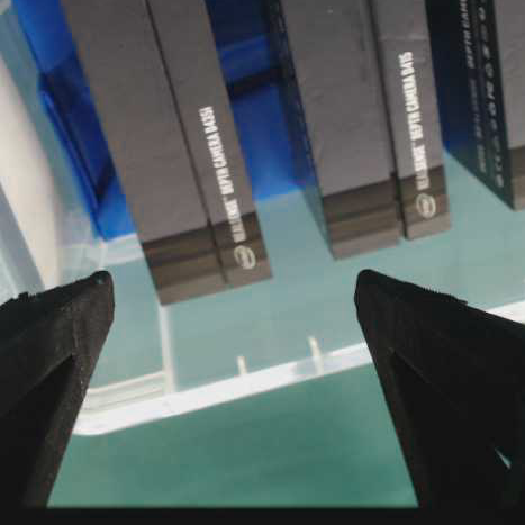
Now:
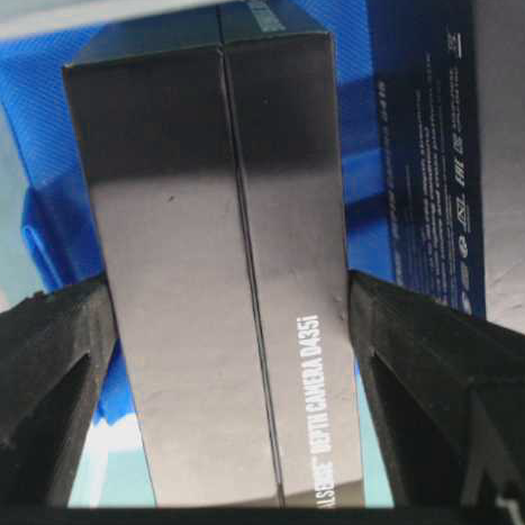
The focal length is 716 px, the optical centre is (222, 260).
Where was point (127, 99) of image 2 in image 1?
out of view
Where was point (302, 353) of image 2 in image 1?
[206, 131]
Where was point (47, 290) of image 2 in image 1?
[57, 137]
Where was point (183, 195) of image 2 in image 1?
[132, 30]
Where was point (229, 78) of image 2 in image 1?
out of view
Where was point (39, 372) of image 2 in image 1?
on the gripper
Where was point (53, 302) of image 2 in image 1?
on the gripper
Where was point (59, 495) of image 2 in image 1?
on the gripper
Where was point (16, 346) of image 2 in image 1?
on the gripper
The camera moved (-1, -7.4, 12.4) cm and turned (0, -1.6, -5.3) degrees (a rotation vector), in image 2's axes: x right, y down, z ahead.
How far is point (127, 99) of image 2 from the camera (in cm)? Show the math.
Same point in image 1: out of view, so can't triangulate
Depth by eye ~ 12.6 cm
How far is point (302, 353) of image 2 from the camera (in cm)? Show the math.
Same point in image 1: (206, 131)
Lens distortion: small
With the camera's turn undone = (206, 131) rotated by (0, 1.6, 5.3) degrees = (238, 131)
Parallax in y = 131 - 353 = -222 px
Pixels from centre = 131 - 260 = -129 px
Depth = (focal length * move down - pixels from centre * move ahead) / parallax = (716 * (-7.4) - (-129) * 12.4) / (-222) = (-5298.4 - (-1599.6)) / (-222) = -3698.8 / (-222) = 16.7 cm
